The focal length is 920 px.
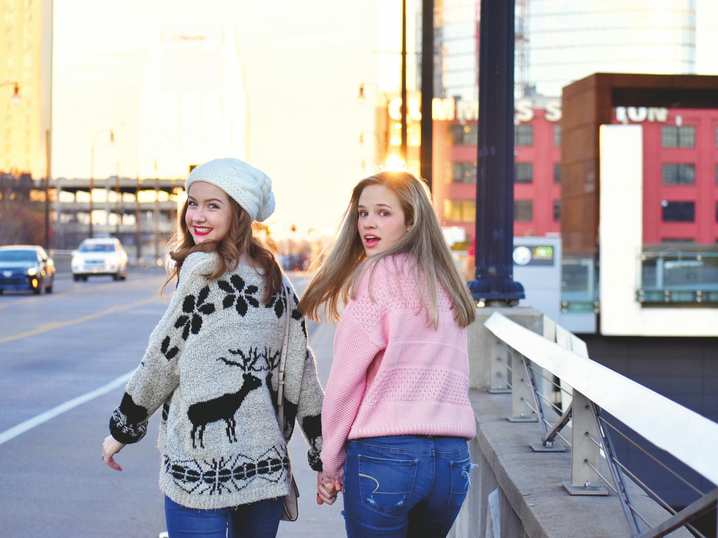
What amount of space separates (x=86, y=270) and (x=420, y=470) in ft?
139

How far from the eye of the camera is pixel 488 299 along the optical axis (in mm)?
7051

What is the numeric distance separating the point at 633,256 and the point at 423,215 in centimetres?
1771

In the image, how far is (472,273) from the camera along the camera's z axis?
21.1 metres

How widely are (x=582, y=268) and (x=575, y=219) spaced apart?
5.03 m

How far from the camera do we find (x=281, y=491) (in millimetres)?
2955

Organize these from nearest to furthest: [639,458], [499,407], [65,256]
[499,407]
[639,458]
[65,256]

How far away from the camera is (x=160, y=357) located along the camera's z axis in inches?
115

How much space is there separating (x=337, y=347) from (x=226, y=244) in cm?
51

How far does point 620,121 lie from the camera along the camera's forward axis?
74651 mm

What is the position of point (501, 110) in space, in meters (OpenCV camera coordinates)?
(1.08, -1.20, 6.96)

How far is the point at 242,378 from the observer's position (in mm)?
2927

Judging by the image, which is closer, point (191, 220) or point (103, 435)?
point (191, 220)

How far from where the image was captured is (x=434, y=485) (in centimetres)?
277

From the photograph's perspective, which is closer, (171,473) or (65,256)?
(171,473)

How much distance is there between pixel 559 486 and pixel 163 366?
1775mm

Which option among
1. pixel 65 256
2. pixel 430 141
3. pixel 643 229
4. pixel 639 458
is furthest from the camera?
pixel 643 229

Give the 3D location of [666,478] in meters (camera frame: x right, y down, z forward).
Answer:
(7.47, 5.11, 22.38)

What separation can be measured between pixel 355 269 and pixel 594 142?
1996 cm

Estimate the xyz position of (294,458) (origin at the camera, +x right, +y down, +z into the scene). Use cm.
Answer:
(-56, 164, 796)

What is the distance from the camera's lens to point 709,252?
67.1 ft

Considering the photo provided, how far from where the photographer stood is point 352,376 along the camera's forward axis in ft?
9.20

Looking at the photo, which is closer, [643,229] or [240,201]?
[240,201]
